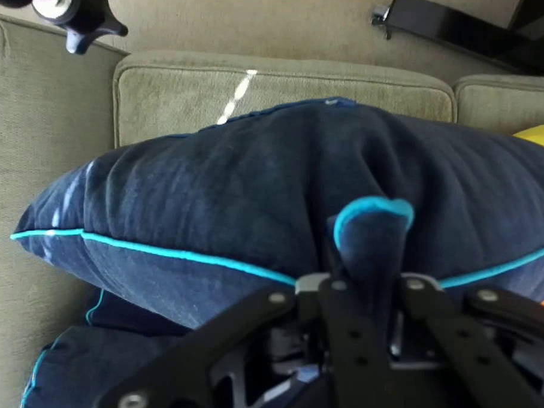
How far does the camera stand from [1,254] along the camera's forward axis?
0.596m

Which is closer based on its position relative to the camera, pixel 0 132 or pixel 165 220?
pixel 165 220

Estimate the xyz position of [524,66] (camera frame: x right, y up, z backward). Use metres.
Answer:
(0.594, 0.324, -1.036)

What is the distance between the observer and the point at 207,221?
0.582 feet

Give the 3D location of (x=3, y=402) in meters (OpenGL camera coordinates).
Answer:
(-0.370, -0.273, -0.603)

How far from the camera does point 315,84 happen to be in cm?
72.0

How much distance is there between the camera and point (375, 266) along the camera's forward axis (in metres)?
0.133

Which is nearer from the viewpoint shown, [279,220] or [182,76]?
[279,220]

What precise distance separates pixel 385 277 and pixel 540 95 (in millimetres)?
773

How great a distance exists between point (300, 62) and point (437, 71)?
533 millimetres

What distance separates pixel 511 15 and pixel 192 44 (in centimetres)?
80.3

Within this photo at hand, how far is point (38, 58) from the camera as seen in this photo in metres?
0.612

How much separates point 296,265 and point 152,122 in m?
0.622

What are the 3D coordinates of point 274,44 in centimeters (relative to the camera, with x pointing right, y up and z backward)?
(0.6, 41.3, -114.3)

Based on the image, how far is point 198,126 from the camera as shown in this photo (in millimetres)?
720

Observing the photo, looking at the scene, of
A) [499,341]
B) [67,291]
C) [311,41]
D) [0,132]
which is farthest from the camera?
[311,41]

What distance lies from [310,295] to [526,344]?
5.7 cm

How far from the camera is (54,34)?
648 mm

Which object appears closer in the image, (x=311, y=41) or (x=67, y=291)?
(x=67, y=291)

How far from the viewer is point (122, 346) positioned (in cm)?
59.3

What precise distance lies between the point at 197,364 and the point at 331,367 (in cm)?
2.8

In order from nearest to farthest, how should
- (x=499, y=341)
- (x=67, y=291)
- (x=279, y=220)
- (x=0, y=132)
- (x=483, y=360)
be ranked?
1. (x=483, y=360)
2. (x=499, y=341)
3. (x=279, y=220)
4. (x=0, y=132)
5. (x=67, y=291)

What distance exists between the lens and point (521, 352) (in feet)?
0.360
